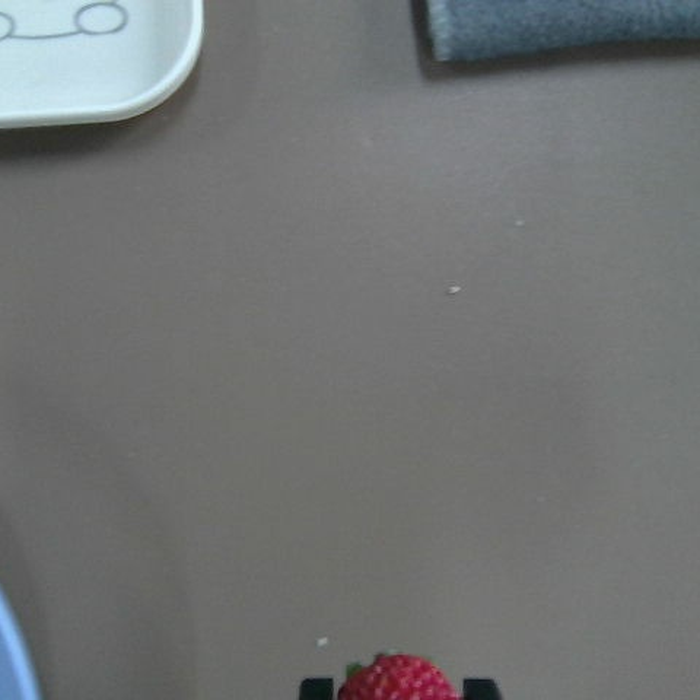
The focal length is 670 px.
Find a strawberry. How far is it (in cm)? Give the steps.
Location: (398, 677)
Edges: (347, 676), (445, 676)
Size in the image = 445 − 347 = 98 px
Real size ≈ 2.2 cm
Depth = focal length × real size ÷ size in the image = 670 × 2.2 ÷ 98 = 15.0 cm
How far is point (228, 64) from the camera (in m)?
0.237
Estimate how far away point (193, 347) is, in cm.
22.8
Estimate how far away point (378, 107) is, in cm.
23.3
